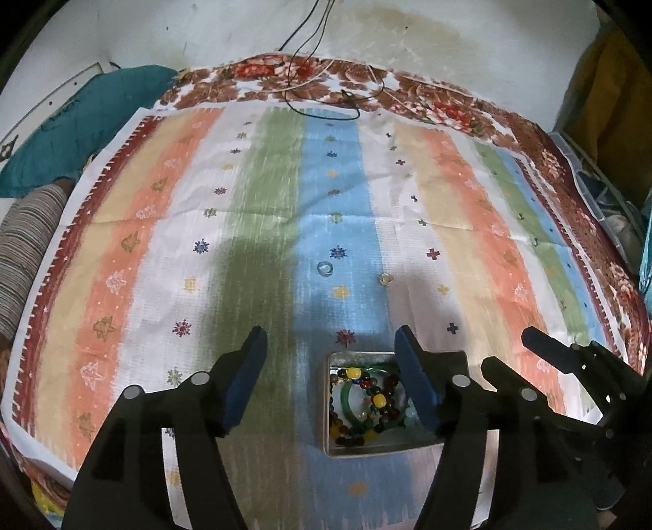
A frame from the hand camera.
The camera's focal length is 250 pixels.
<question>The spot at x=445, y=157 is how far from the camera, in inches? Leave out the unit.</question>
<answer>20.9</answer>
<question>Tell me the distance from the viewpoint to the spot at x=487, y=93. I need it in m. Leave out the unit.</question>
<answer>0.713</answer>
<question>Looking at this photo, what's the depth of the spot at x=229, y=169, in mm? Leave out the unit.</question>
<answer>395</answer>
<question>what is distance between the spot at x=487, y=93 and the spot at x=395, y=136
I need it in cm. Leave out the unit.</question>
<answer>69.5</answer>
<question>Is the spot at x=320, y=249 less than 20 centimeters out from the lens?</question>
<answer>No.</answer>
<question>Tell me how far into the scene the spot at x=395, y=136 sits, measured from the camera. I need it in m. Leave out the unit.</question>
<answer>0.530</answer>
